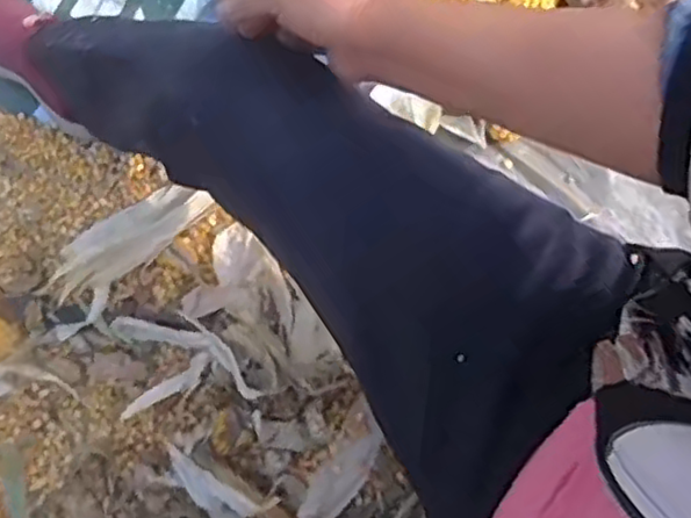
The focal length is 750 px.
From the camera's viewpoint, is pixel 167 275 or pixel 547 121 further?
pixel 167 275

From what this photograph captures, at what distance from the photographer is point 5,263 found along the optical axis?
0.829 metres

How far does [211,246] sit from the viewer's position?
84.5 centimetres

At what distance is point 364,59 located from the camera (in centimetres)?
43.4

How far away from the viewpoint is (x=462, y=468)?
1.638 ft

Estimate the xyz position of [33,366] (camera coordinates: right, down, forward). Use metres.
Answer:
(-0.332, 0.110, 0.795)

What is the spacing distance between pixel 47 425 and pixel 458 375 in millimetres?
517

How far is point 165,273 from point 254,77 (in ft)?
1.309

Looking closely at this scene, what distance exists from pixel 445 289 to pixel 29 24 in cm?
56.1

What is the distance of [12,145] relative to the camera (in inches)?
33.55

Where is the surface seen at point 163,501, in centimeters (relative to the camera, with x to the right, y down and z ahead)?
(-18.3, 23.1, 77.7)

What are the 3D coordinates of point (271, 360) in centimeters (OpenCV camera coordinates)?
(-7.9, 9.7, 78.3)

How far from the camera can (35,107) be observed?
851 mm

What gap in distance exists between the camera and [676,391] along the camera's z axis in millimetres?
341

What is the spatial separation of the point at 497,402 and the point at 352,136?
0.183 meters

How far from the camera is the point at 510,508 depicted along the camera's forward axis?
18.04 inches

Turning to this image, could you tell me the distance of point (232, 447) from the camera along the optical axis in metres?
0.788

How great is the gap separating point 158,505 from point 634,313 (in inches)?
21.27

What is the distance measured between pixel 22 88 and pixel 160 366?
0.363m
